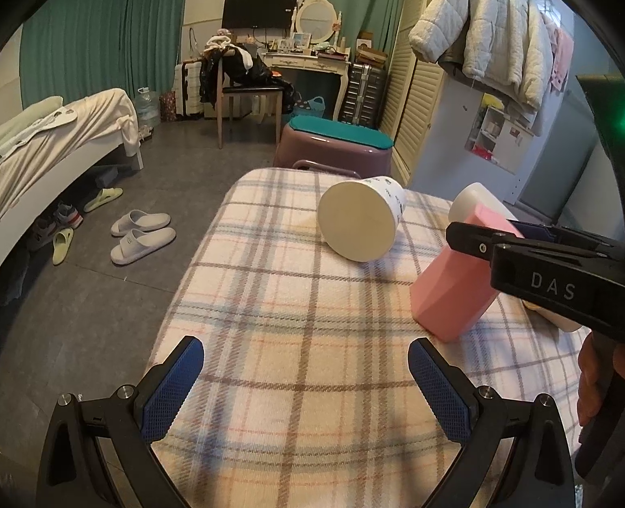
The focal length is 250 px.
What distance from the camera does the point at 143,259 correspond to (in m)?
0.818

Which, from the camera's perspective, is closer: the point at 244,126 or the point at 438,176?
the point at 438,176

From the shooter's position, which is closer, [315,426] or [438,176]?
[315,426]

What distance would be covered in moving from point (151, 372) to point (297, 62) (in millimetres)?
2322

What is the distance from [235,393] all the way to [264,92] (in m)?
1.687

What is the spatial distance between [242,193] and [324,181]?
0.109 m

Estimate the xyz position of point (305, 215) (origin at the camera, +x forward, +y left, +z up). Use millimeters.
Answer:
(263, 7, 41)

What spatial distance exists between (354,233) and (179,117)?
279.4 centimetres

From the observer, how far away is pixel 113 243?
0.843 m

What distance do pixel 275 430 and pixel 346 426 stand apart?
4.3cm

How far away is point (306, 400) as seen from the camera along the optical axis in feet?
0.437

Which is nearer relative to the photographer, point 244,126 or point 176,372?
point 176,372

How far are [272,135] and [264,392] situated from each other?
204.9 centimetres

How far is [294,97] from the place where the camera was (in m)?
1.442

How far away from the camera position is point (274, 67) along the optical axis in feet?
5.638

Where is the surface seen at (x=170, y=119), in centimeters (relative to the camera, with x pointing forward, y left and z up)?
(209.5, 151.4, 148.4)

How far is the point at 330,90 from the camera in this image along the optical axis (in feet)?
6.514

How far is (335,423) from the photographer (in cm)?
12.4

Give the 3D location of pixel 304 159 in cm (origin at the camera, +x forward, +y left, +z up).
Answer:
(64.2, 2.1, 25.6)

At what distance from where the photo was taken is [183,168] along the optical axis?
1.348 meters

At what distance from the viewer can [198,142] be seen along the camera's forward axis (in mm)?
1680

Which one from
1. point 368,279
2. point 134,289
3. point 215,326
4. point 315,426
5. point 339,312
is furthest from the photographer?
point 134,289

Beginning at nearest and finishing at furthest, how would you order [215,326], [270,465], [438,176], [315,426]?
[270,465] → [315,426] → [215,326] → [438,176]
